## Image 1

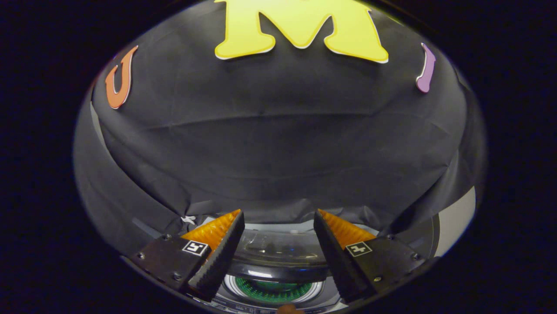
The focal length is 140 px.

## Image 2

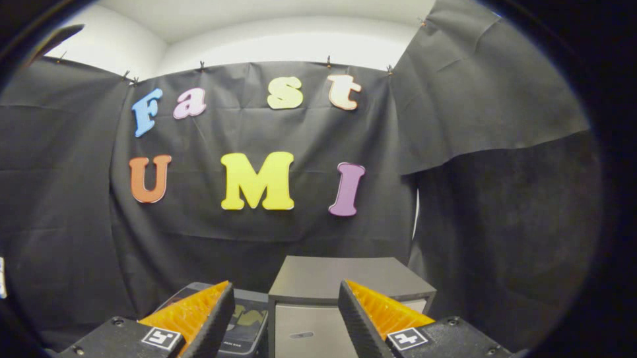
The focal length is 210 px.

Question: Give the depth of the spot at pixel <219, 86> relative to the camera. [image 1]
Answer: 0.26 metres.

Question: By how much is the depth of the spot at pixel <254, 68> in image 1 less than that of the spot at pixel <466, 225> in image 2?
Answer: 0.26 metres.

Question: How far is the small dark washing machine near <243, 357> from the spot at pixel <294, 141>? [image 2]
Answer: 0.48 metres.

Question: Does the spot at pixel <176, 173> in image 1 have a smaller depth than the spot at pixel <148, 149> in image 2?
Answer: No.

